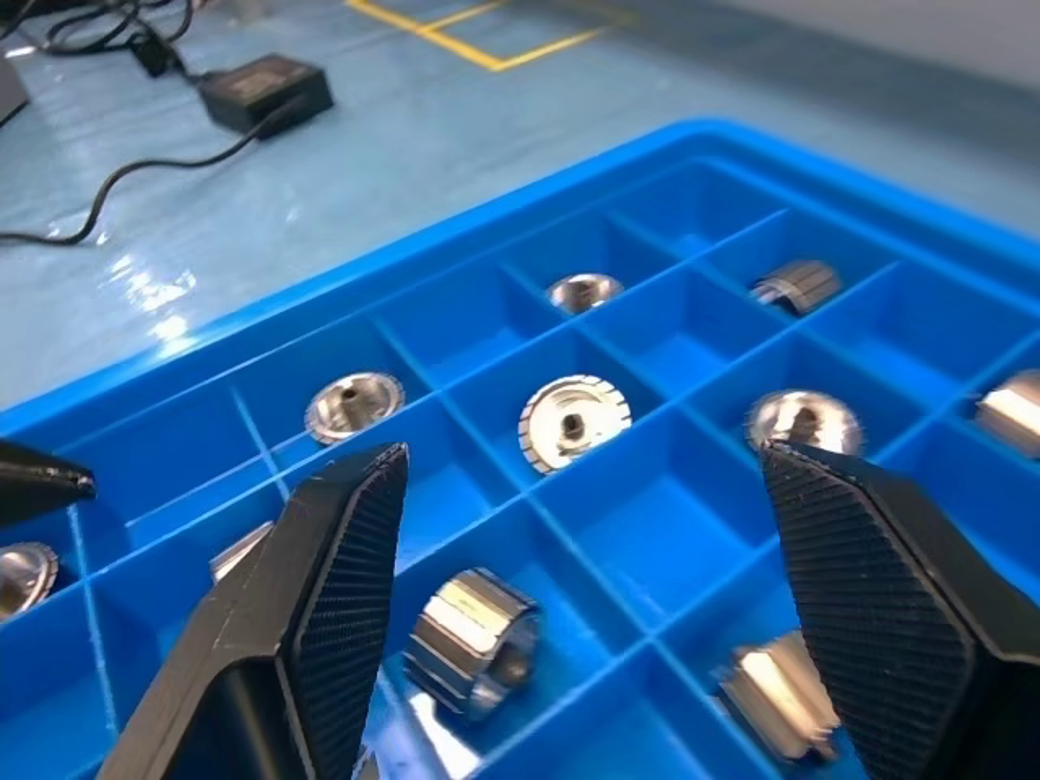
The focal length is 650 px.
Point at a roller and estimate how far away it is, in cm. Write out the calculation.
Pixel: (473, 639)
Edges: (437, 700), (512, 590)
Size in the image = sqrt((512 - 437)^2 + (700 - 590)^2) = 133 px
Actual size: about 3.3 cm
Distance = focal length * actual size / size in the image = 650 * 3.3 / 133 = 16.1 cm
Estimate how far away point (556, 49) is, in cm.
54.1
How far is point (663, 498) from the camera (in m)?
0.217
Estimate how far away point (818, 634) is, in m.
0.082
